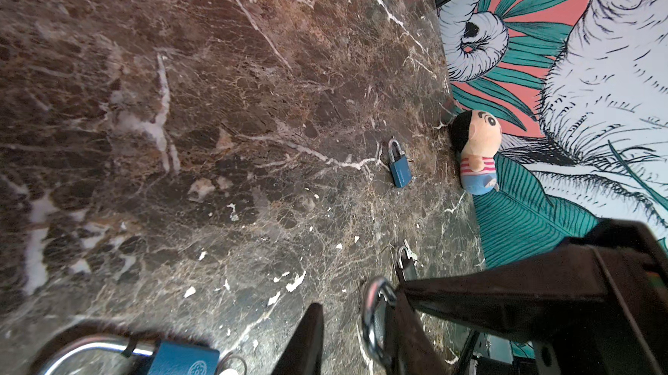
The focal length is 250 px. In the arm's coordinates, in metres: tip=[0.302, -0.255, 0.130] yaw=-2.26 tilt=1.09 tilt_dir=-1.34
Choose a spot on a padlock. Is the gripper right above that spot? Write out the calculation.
Padlock: pixel (398, 163)
Where the gripper would land: (214, 292)
Offset right in the image ~ 0.213 m
Offset up in the image ~ 0.136 m
Image right, in the arm's axes = (cos(yaw), sin(yaw)) = (cos(-2.26), sin(-2.26)) = (-0.636, -0.772)
Image up, in the arm's axes = (-sin(yaw), cos(yaw)) = (0.772, -0.636)
Move = offset right * image right + offset up * image up = 0.213 * (-0.636, -0.772) + 0.136 * (0.772, -0.636) = (-0.030, -0.251) m
Goal = tip + move = (0.302, -0.255) + (-0.030, -0.251) = (0.272, -0.506) m
Length of the move = sqrt((-0.030)**2 + (-0.251)**2) = 0.253 m
Lined up (within 0.02 m)? 0.253 >= 0.02, so no
